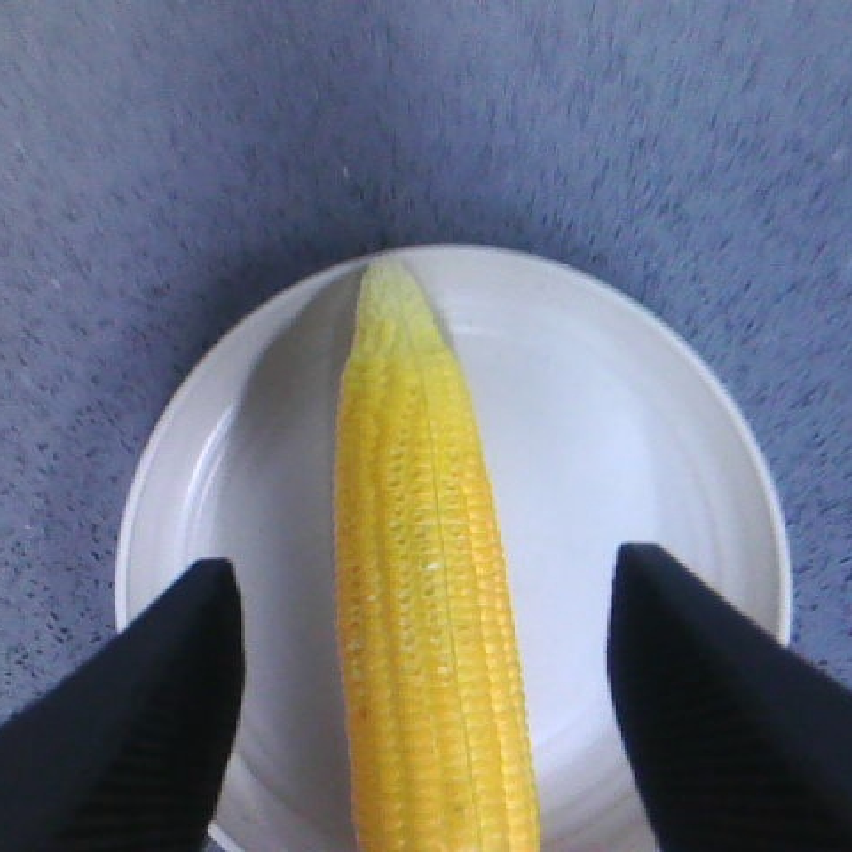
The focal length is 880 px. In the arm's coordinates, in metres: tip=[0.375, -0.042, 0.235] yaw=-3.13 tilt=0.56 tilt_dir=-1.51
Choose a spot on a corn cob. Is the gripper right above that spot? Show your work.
Corn cob: at (426, 629)
Going straight down, the gripper lands at: (427, 581)
Error right in the picture ≈ 0.000 m
Error up in the picture ≈ -0.012 m
Picture right, in the arm's axes = (cos(yaw), sin(yaw)) = (cos(-3.13), sin(-3.13)) = (-1.000, -0.012)
Picture up, in the arm's axes = (-sin(yaw), cos(yaw)) = (0.012, -1.000)
Move = error right × picture right + error up × picture up = 0.000 × (-1.000, -0.012) + (-0.012) × (0.012, -1.000) = (0.000, 0.012) m
Goal = tip + move = (0.375, -0.042) + (0.000, 0.012) = (0.375, -0.030) m
Length of the move = √(0.000² + 0.012²) = 0.012 m
Lined up (within 0.02 m)? 0.012 < 0.02, so yes
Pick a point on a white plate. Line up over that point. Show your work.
White plate: at (615, 435)
Going straight down, the gripper lands at: (427, 581)
Error right in the picture ≈ 0.061 m
Error up in the picture ≈ 0.044 m
Picture right, in the arm's axes = (cos(yaw), sin(yaw)) = (cos(-3.13), sin(-3.13)) = (-1.000, -0.012)
Picture up, in the arm's axes = (-sin(yaw), cos(yaw)) = (0.012, -1.000)
Move = error right × picture right + error up × picture up = 0.061 × (-1.000, -0.012) + 0.044 × (0.012, -1.000) = (-0.060, -0.045) m
Goal = tip + move = (0.375, -0.042) + (-0.060, -0.045) = (0.315, -0.087) m
Length of the move = √((-0.060)² + (-0.045)²) = 0.075 m
Lined up already (within 0.02 m)? 0.075 ≥ 0.02, so no
